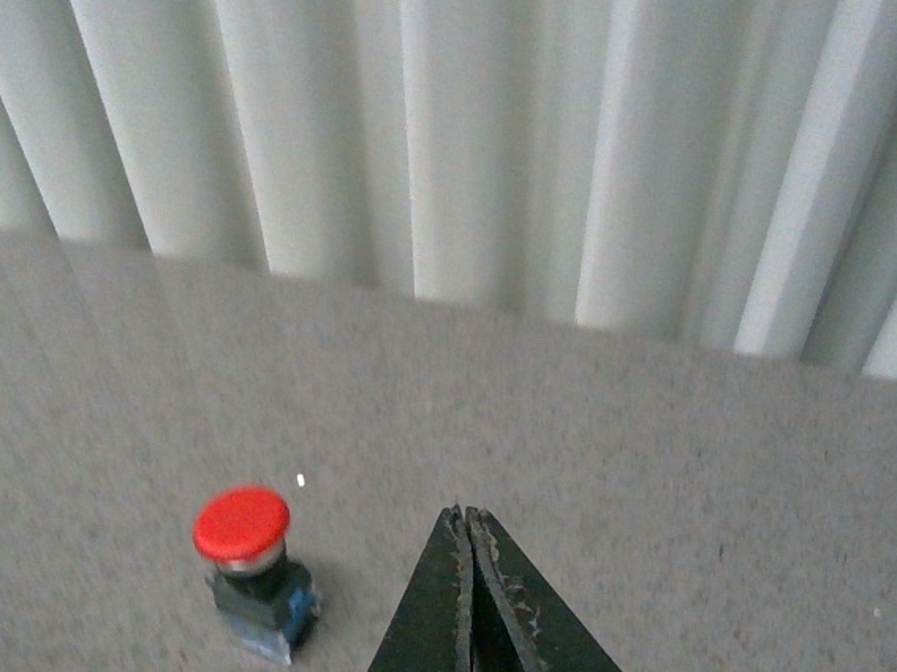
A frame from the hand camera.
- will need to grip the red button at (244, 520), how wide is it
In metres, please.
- 0.037m
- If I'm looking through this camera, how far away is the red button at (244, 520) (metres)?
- 0.247m
